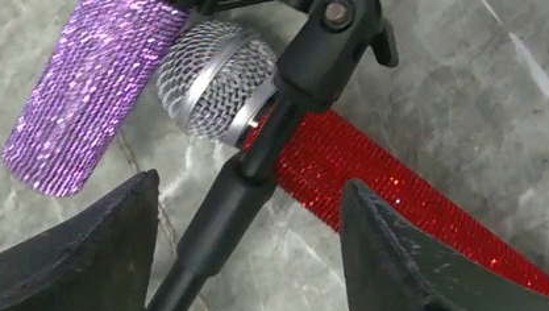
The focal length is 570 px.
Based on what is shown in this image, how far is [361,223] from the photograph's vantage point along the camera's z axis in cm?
11.4

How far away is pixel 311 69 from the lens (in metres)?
0.171

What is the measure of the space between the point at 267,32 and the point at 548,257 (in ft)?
0.510

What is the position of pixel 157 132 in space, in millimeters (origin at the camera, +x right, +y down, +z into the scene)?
(-57, -12, 278)

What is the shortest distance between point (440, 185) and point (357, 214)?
141 millimetres

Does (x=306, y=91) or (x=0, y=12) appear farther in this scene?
(x=0, y=12)

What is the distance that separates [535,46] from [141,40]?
0.521 ft

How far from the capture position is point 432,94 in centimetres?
24.4

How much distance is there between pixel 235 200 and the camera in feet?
0.628

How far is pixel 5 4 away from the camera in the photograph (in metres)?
0.288

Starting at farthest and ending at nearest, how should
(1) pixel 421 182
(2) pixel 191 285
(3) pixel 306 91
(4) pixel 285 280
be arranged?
(4) pixel 285 280 > (1) pixel 421 182 > (2) pixel 191 285 > (3) pixel 306 91

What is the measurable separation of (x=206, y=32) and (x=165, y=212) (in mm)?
101

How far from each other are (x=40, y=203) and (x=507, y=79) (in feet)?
0.778

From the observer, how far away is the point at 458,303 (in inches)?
2.86

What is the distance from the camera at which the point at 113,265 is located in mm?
107

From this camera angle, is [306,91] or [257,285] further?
[257,285]

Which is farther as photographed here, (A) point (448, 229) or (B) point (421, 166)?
(B) point (421, 166)

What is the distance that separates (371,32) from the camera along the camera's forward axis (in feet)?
0.567

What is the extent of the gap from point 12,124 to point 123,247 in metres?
0.216

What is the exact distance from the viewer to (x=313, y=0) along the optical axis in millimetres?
173

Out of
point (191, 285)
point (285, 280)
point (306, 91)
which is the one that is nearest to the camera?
point (306, 91)

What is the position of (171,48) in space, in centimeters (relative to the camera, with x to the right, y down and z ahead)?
(-4.1, -4.3, 22.4)

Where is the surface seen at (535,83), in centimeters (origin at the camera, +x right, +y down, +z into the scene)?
(10.8, -3.0, 23.4)
